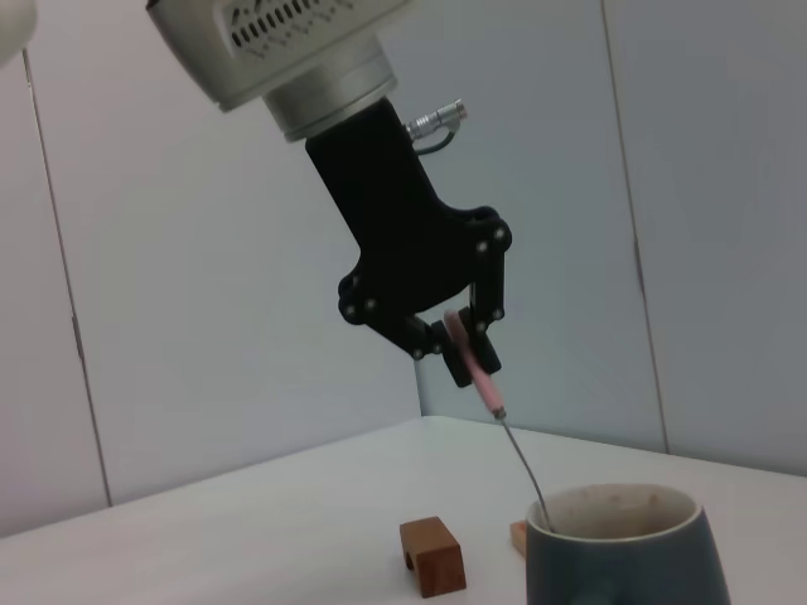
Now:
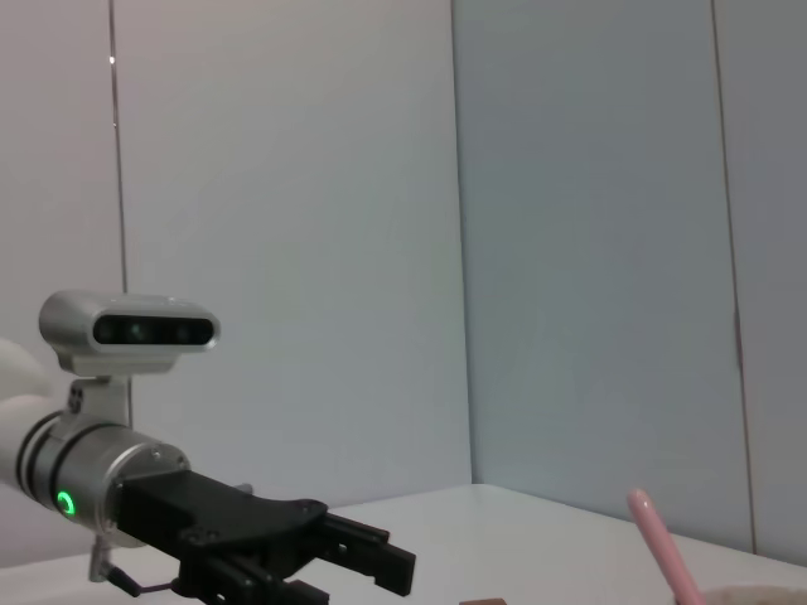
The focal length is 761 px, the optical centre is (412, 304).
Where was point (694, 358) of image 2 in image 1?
[603, 286]
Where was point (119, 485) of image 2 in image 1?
moved
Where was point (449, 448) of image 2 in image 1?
[396, 386]
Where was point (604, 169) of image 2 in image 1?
[513, 115]
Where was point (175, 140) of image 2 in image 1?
[98, 119]
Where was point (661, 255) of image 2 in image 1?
[569, 193]
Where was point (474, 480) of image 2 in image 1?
[423, 413]
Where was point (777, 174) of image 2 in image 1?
[662, 113]
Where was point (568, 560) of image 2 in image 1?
[503, 477]
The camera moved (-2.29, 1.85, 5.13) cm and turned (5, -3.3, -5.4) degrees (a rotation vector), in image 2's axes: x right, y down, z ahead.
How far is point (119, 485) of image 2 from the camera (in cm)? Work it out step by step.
Match in image 1: it moved, so can't triangulate
Depth ≈ 38.6 cm
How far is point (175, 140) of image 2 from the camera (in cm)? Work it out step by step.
Match in image 1: (98, 119)
Lens distortion: small
Without the rotation = (98, 119) rotated by (-5, 3.3, 5.4) degrees = (168, 166)
Shift in y = 166 − 140 = 26 px
Pixels from centre = 166 − 304 = -138 px
Depth = (focal length × move down − pixels from centre × move ahead) ÷ shift = (761 × 1.85 − (-138) × 5.13) ÷ 26 = (1407.85 − (-707.94)) ÷ 26 = 2115.79 ÷ 26 = 81.4 cm
